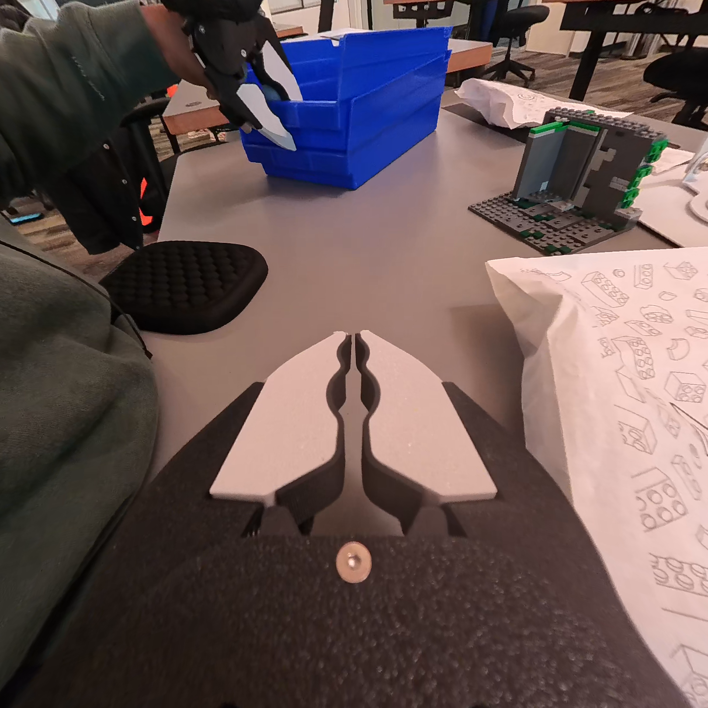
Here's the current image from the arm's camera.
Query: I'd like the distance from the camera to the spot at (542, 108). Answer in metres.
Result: Approximately 0.475 metres
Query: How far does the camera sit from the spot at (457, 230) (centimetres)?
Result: Approximately 32.7 centimetres
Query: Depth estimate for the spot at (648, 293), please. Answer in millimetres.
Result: Approximately 194 millimetres
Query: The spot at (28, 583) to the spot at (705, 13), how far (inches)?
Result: Approximately 88.2 inches
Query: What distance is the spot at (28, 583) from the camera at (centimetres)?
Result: Approximately 12.7 centimetres
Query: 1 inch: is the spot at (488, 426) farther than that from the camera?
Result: Yes
